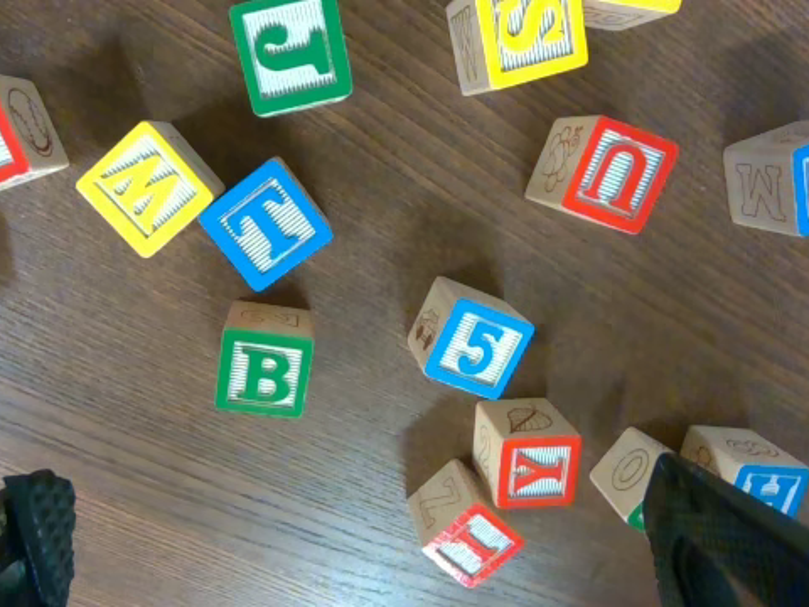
[INFO] the green block @ (x=287, y=31) along-axis distance ahead of gripper: 10.0 cm
[INFO] sideways alignment to the yellow block @ (x=145, y=191): 5.8 cm left
[INFO] TCP correction for the blue-topped block @ (x=265, y=225): 2.3 cm left; 2.0 cm up
[INFO] EE vertical move in image to aim at the yellow block @ (x=145, y=191): up
[INFO] left/right shift for the green block @ (x=287, y=31): 1.5 cm left
[INFO] fingertips to the blue-topped block @ (x=265, y=225) along approach axis: 9.1 cm
[INFO] distance camera to the yellow block @ (x=145, y=191): 16.3 cm
